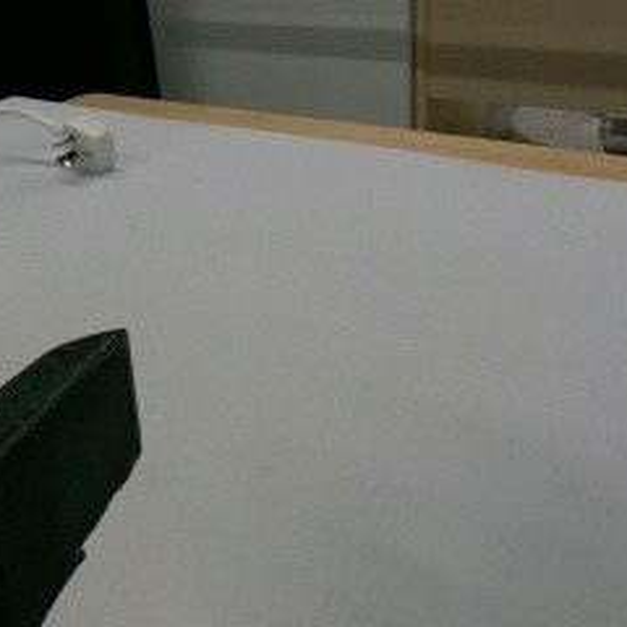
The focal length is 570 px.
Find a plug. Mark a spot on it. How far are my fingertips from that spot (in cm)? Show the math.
Where the fingertips would meet: at (388, 356), depth ≈ 11.2 cm
Plug: at (90, 139), depth ≈ 41.1 cm
Forward = object depth - fingertip depth = 41.1 - 11.2 = 29.9 cm
Right of the fingertips ≈ -19.3 cm
Down from the fingertips ≈ -13.6 cm
Total distance = sqrt(forward^2 + right^2 + down^2) = sqrt(29.9^2 + (-19.3)^2 + (-13.6)^2) = 38.1 cm
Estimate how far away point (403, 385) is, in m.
0.229
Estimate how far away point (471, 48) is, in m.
1.351
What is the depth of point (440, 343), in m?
0.248
